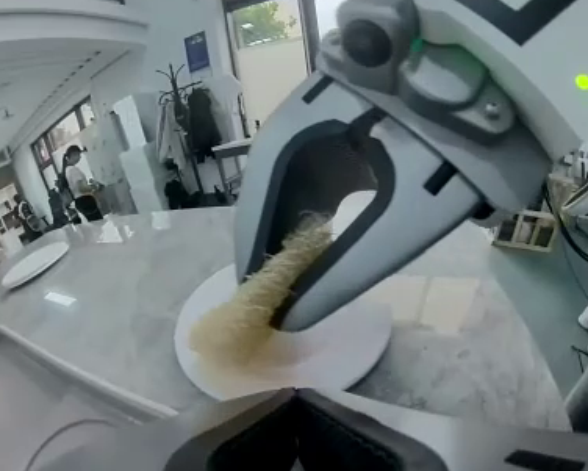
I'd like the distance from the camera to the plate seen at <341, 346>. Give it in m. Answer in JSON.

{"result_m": 0.129}

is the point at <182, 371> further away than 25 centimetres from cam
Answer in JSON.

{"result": false}

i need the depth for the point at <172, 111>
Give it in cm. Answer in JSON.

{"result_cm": 228.1}

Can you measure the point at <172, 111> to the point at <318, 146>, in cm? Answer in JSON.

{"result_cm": 282.8}

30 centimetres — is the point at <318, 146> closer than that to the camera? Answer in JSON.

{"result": true}

